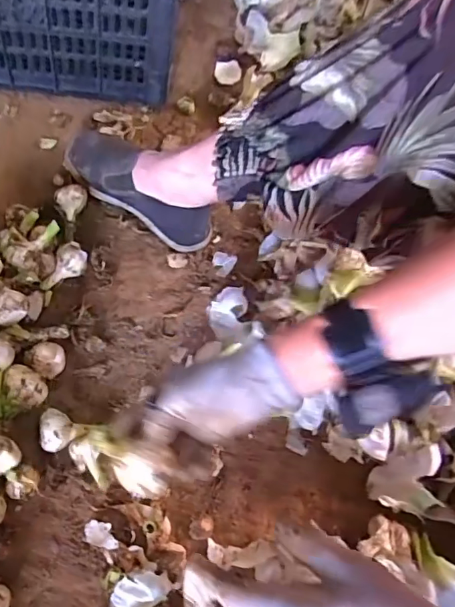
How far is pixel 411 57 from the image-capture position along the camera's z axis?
45.6 centimetres

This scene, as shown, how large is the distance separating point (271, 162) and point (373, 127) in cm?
11.6

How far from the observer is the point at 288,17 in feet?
3.108

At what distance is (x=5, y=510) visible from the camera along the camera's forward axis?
486mm

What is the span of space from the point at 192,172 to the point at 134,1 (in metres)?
0.253

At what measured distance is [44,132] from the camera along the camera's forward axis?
2.592ft

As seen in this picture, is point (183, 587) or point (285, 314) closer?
point (183, 587)

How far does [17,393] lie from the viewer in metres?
0.529

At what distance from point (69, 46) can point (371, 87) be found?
1.626ft

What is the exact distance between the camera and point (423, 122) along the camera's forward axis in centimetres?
46.4

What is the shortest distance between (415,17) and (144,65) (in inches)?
18.42

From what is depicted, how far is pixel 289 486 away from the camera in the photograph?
24.25 inches

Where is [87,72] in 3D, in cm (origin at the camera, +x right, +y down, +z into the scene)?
(-23.0, -32.9, 78.6)

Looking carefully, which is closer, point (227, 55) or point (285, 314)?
point (285, 314)

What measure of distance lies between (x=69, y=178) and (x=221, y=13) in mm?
411

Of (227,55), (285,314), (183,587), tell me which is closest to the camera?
(183,587)

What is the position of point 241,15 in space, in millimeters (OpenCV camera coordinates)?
(-8, -452, 962)

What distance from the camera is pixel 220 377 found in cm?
39.4

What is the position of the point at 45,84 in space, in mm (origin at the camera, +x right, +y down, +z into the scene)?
(-310, -333, 812)

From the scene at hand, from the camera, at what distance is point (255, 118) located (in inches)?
23.13

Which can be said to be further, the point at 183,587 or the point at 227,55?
the point at 227,55

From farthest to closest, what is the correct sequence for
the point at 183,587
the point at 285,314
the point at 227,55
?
the point at 227,55
the point at 285,314
the point at 183,587

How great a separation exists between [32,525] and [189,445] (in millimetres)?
252
